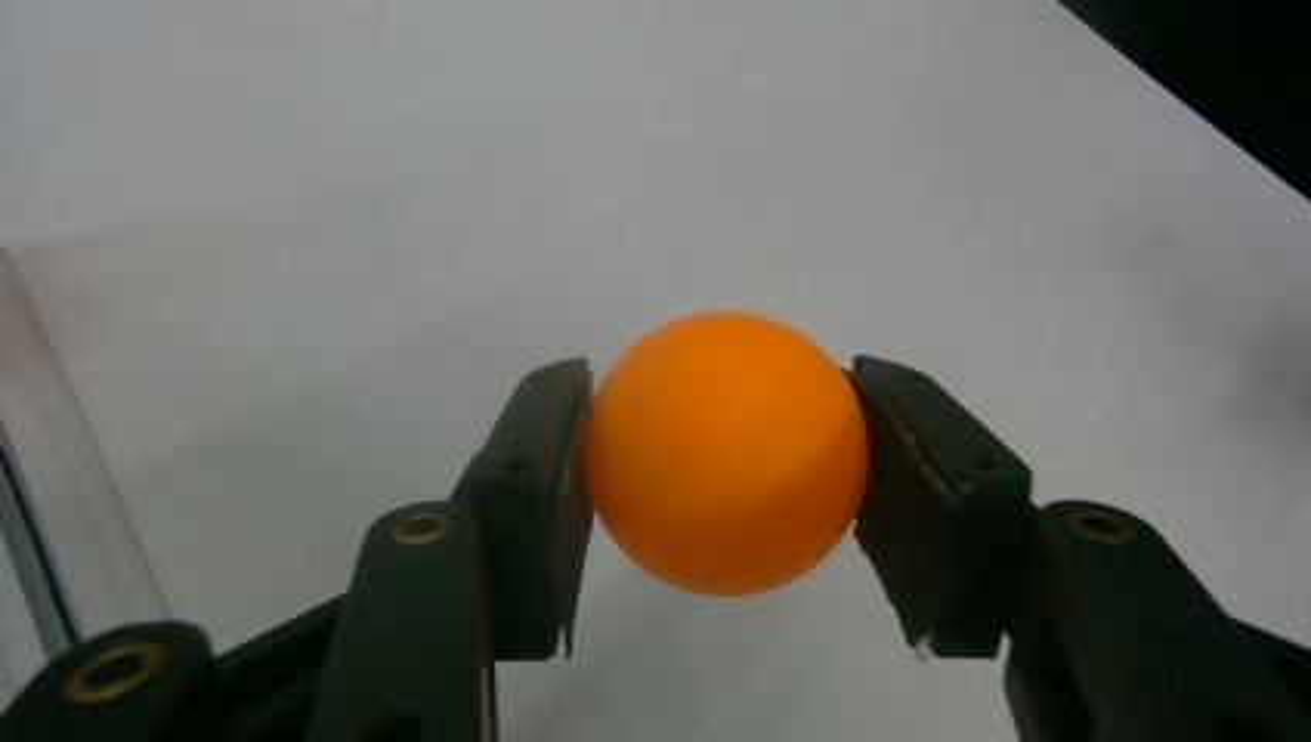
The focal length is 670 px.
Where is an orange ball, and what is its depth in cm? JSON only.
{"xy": [725, 446], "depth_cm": 6.9}
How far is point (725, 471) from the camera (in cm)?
6.9
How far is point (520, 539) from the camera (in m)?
0.071
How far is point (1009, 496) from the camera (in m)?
0.067
